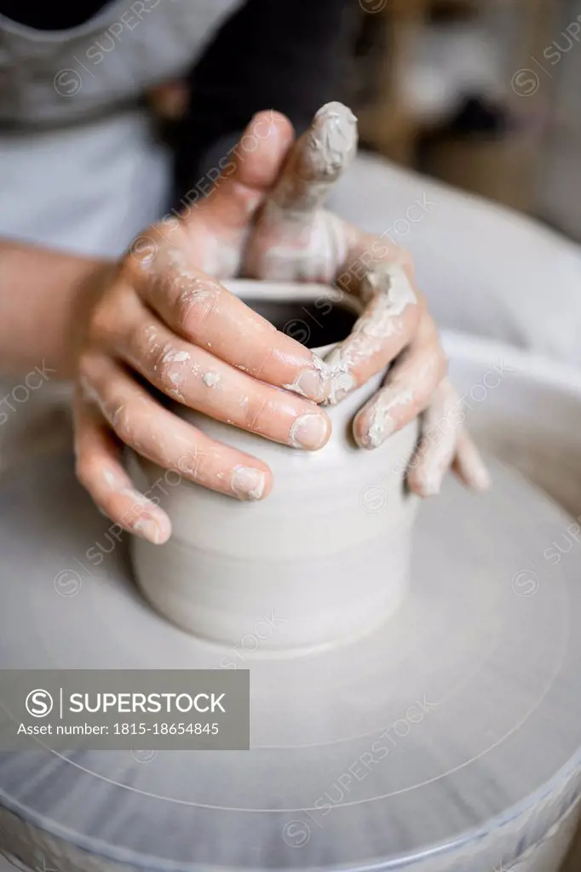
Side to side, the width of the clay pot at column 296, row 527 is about 102 millimeters.
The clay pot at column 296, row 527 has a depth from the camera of 438 millimeters.
